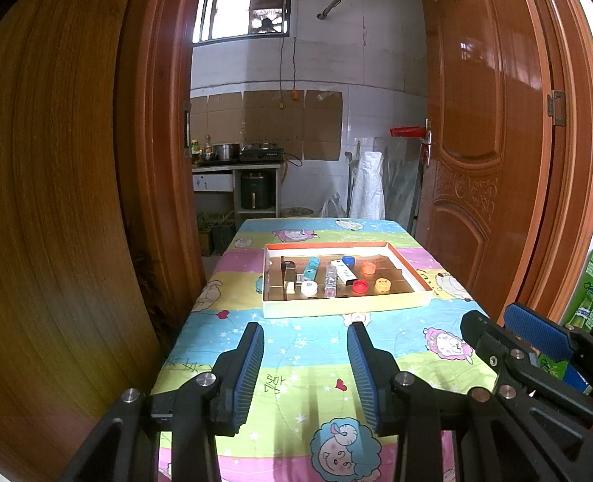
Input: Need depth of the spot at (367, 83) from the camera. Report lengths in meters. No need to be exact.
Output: 2.05 m, roughly.
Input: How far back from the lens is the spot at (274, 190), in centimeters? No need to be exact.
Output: Maybe 204 cm.
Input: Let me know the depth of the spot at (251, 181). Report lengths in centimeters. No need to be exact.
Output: 197 cm or so.
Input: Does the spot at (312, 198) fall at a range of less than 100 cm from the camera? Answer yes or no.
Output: no
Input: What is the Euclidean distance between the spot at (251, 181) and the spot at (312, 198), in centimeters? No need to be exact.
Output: Best guess: 67 cm.
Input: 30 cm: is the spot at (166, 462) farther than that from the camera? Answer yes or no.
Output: no
